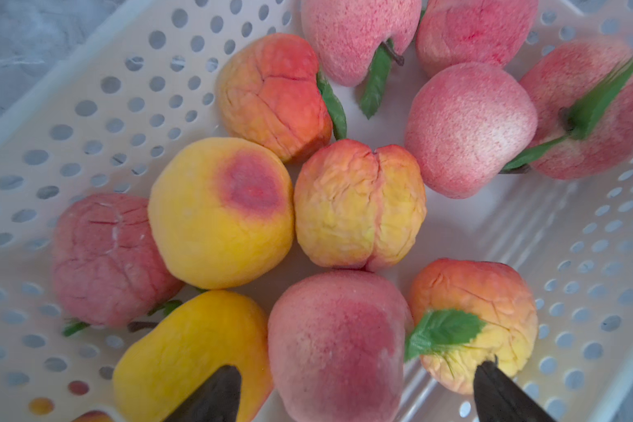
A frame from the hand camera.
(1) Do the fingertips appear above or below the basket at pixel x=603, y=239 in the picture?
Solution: below
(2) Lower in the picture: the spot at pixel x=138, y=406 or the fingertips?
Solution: the spot at pixel x=138, y=406
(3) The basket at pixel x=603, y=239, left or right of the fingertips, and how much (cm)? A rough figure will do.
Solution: right by 14
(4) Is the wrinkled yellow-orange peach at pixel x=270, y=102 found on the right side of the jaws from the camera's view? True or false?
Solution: false
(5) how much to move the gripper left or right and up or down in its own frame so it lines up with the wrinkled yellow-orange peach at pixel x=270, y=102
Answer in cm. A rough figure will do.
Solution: left by 4 and up by 8
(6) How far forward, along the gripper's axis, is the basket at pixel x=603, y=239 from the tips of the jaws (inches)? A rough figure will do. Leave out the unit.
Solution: 3
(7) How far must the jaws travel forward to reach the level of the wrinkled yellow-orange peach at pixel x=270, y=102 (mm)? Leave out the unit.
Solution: 86
